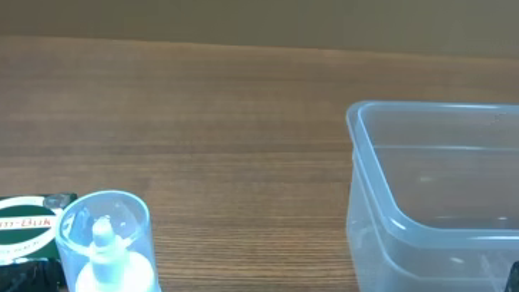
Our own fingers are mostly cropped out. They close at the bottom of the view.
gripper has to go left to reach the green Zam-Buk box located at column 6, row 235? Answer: yes
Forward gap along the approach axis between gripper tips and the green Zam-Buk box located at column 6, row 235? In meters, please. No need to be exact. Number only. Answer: 0.15
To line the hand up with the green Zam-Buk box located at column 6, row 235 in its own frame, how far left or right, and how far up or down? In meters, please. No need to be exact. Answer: left by 0.17, down by 0.11
